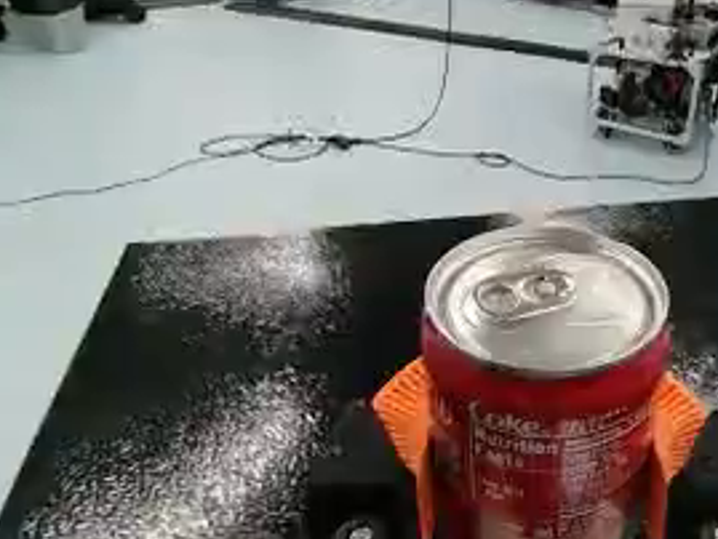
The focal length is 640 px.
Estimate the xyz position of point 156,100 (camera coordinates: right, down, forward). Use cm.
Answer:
(-87.3, -76.4, 327.1)

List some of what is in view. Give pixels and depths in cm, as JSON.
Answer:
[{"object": "red drink can", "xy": [545, 377], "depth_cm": 12.4}]

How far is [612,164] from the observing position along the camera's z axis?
2.494 meters

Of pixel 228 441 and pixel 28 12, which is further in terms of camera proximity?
pixel 28 12

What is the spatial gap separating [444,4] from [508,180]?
343.2cm

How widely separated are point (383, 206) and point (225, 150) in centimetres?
77.2

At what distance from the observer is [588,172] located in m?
2.438

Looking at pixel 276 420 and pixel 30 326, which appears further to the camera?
pixel 30 326

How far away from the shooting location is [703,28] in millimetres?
2470

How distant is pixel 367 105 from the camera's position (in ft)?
10.385

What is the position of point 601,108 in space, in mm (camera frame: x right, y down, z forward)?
(1100, -752, 2793)

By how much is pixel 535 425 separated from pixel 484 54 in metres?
4.145

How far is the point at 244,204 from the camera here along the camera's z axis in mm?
2334

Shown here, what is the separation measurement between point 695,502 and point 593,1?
6.034 meters

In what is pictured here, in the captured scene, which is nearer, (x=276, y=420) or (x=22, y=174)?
(x=276, y=420)

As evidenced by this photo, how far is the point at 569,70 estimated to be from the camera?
3657 millimetres

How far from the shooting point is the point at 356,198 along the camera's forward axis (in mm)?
2334

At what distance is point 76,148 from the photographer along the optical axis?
2814 mm
